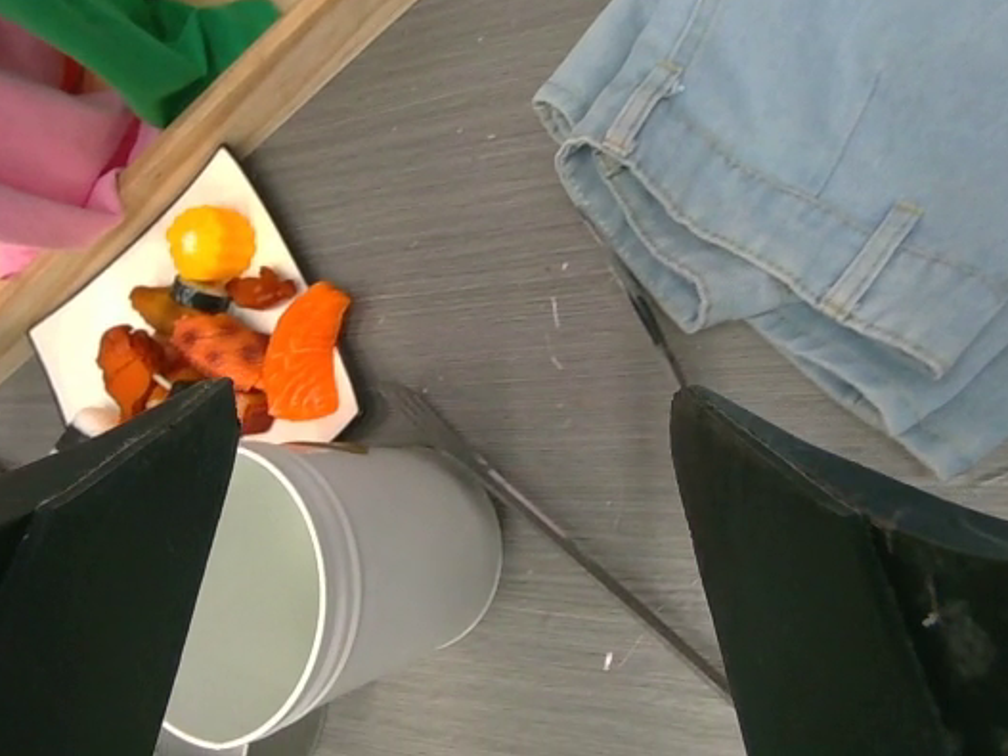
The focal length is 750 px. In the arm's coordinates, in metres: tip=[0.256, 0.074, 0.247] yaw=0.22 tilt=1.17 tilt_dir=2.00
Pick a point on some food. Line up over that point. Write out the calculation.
Food: pixel (301, 372)
Where the gripper would land: (672, 456)
Gap right in the image ≈ -0.194 m
Gap up in the image ≈ 0.049 m
Image right, in the arm's axes = (cos(yaw), sin(yaw)) = (cos(0.22), sin(0.22)) = (0.976, 0.218)
Image up, in the arm's axes = (-sin(yaw), cos(yaw)) = (-0.218, 0.976)
Move = gap right × image right + gap up × image up = -0.194 × (0.976, 0.218) + 0.049 × (-0.218, 0.976) = (-0.200, 0.006) m
New position = tip + move = (0.256, 0.074) + (-0.200, 0.006) = (0.056, 0.080) m
Distance to move = √((-0.200)² + 0.006²) = 0.200 m
Lined up to begin with (within 0.02 m)? 0.200 ≥ 0.02, so no
